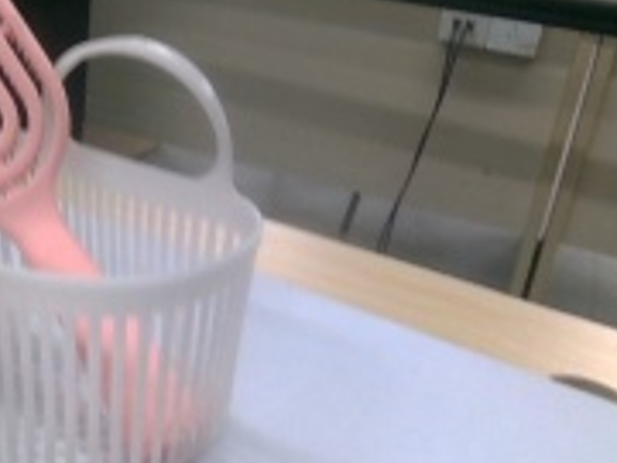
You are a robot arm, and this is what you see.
Estimate depth: the point at column 443, row 118.
Answer:
Looks like 146 centimeters.
Say which is nearer to the lens: the point at column 419, row 183 or the point at column 512, row 399.
Answer:
It's the point at column 512, row 399.
Depth to the point at column 176, row 46, please.
Answer:
It's 166 centimeters away.
More than 50 centimeters between the camera and the point at column 125, row 262? Return a boolean.
Answer:
false
How much deeper does the point at column 289, row 210 sit in the image than the point at column 159, row 317?
Answer:
The point at column 289, row 210 is farther by 180 centimeters.
Please compute the straight-line distance between the point at column 159, row 317 and the point at column 419, row 183.
Answer:
Somewhere around 135 centimeters.
